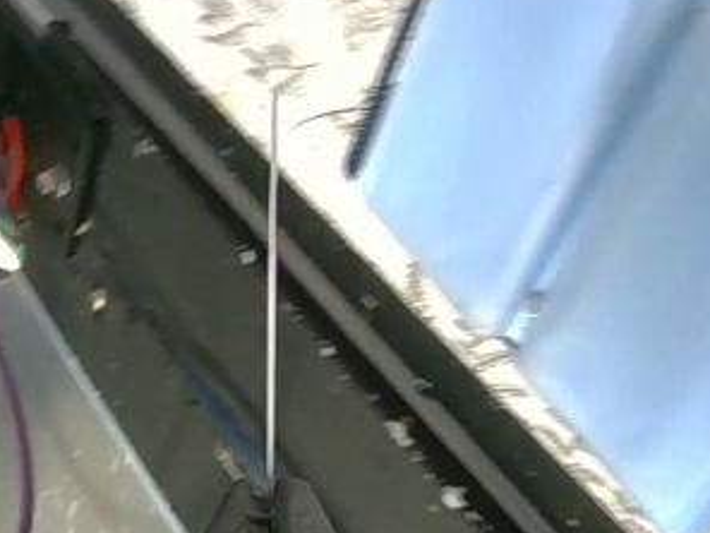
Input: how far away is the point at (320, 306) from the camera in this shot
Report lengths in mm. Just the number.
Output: 327
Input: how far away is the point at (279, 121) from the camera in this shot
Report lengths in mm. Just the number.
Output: 332
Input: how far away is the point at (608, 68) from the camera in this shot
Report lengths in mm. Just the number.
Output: 226
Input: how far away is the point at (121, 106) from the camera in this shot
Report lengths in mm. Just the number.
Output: 410
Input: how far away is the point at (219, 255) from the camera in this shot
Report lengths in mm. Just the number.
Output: 364
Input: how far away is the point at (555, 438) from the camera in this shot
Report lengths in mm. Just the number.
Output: 258
